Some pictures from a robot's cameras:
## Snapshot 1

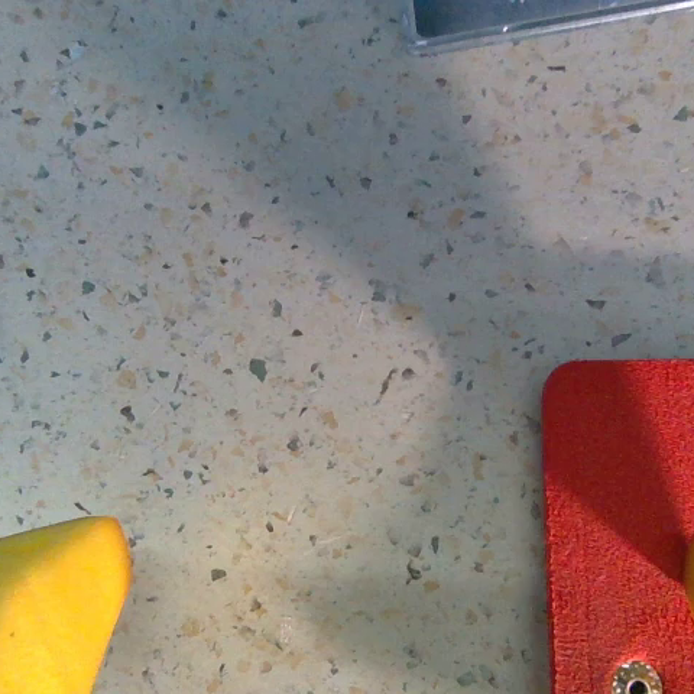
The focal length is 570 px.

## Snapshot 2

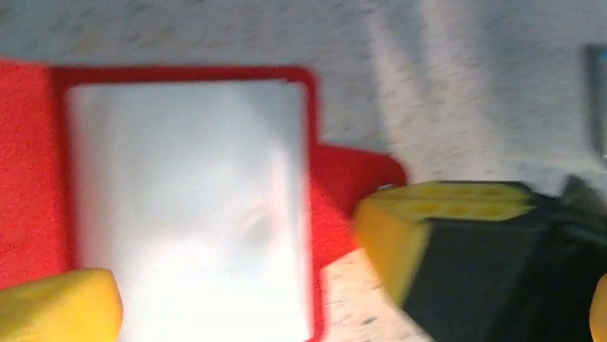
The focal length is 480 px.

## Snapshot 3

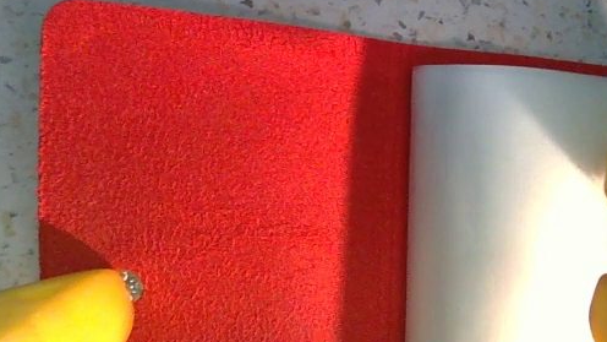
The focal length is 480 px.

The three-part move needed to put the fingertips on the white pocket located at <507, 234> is 3.4 cm right, 0.3 cm up and 1.5 cm forward.
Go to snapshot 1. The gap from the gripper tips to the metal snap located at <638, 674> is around 4.6 cm.
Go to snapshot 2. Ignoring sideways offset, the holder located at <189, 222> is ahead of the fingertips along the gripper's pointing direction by 5.5 cm.
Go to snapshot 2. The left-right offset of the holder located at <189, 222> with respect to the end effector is 5.4 cm left.
